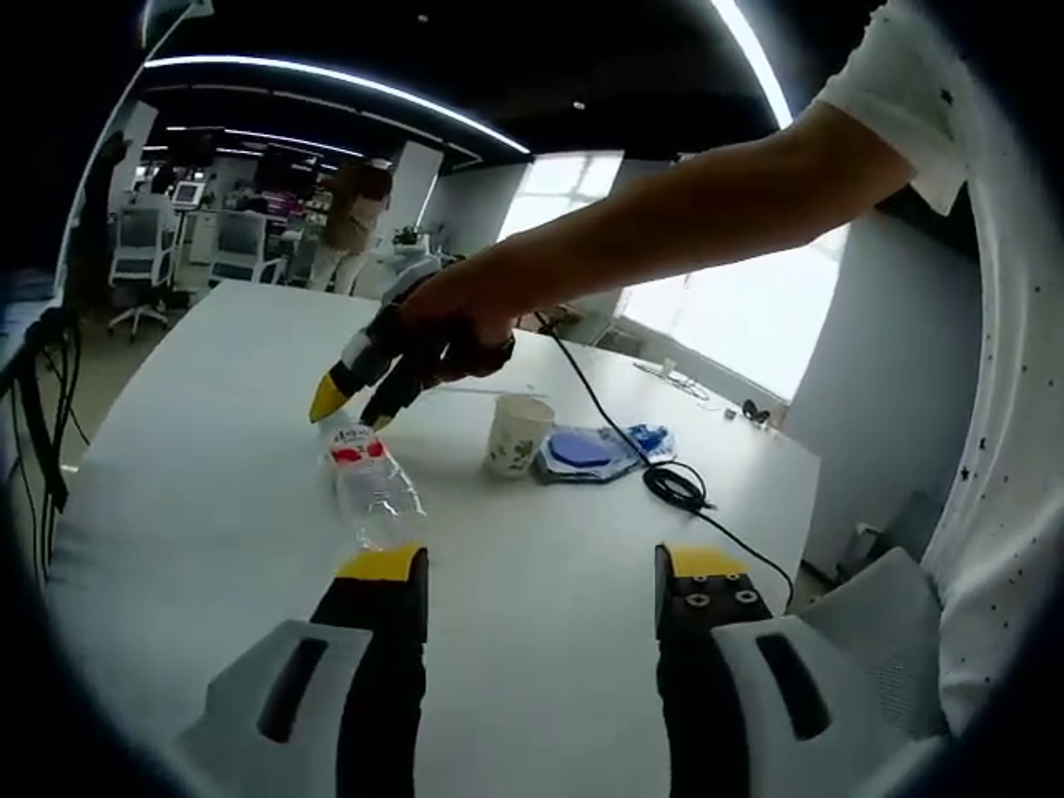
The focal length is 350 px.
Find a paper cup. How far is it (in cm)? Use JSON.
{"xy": [517, 436], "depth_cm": 36.8}
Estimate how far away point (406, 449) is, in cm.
36.1
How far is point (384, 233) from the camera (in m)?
5.057
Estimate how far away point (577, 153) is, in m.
3.616
